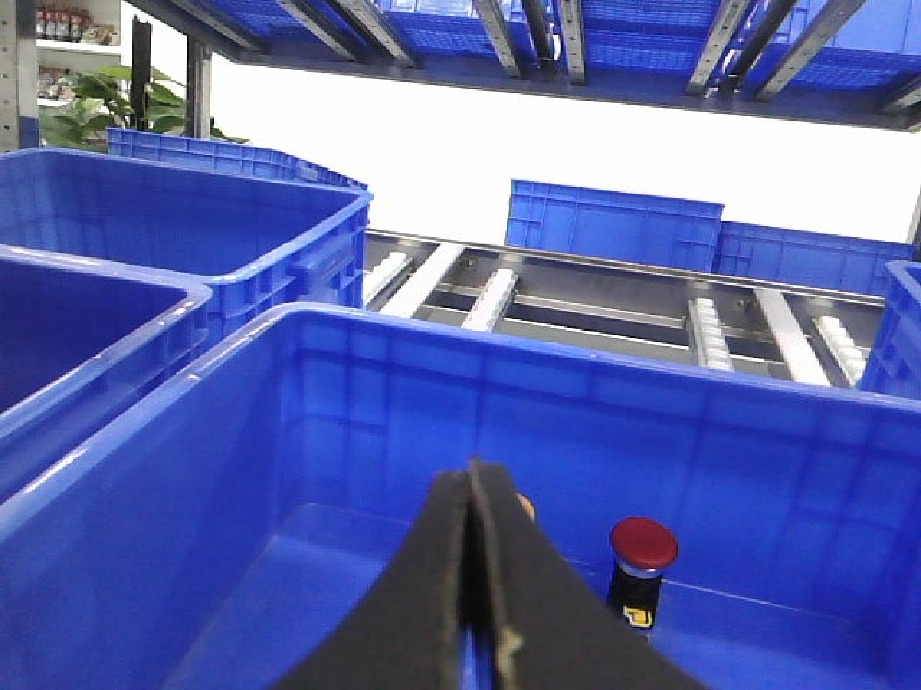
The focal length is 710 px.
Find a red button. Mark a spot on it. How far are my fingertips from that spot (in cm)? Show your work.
Where the fingertips would meet: pixel (474, 523), depth ≈ 11.7 cm
Red button: pixel (643, 542), depth ≈ 41.2 cm
Forward = object depth - fingertip depth = 41.2 - 11.7 = 29.5 cm
Right of the fingertips ≈ 10.6 cm
Down from the fingertips ≈ 9.2 cm
Distance = sqrt(forward^2 + right^2 + down^2) = sqrt(29.5^2 + 10.6^2 + 9.2^2) = 32.7 cm
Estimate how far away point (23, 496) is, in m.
0.285
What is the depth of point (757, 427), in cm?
43.0
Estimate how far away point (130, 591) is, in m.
0.344
